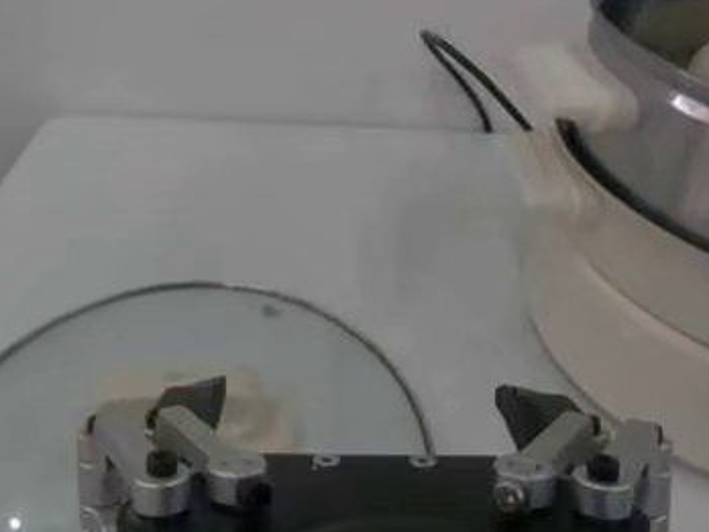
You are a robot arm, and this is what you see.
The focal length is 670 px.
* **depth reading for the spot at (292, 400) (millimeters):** 415
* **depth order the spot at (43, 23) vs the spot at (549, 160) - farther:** spot at (43, 23)
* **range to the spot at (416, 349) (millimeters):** 465
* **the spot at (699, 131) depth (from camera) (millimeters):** 313
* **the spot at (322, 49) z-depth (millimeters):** 636
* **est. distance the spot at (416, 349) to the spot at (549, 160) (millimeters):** 153
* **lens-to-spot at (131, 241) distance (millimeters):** 523
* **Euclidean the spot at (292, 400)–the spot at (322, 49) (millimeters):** 365
